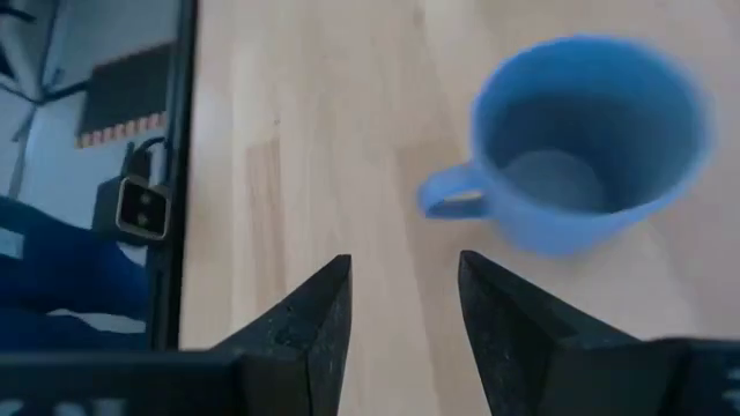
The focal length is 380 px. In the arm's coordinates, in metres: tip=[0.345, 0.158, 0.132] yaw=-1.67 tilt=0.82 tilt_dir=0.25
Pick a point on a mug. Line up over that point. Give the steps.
Mug: at (590, 146)
Going straight down, the gripper lands at: (465, 320)
Error right in the image ≈ 0.084 m
Error up in the image ≈ 0.094 m
Image right, in the arm's axes = (cos(yaw), sin(yaw)) = (cos(-1.67), sin(-1.67)) = (-0.099, -0.995)
Image up, in the arm's axes = (-sin(yaw), cos(yaw)) = (0.995, -0.099)
Move = error right * image right + error up * image up = 0.084 * (-0.099, -0.995) + 0.094 * (0.995, -0.099) = (0.085, -0.093) m
New position = tip + move = (0.345, 0.158) + (0.085, -0.093) = (0.430, 0.065) m
Distance to move = sqrt(0.085^2 + (-0.093)^2) = 0.126 m
Lined up already (within 0.02 m)? 0.126 >= 0.02, so no
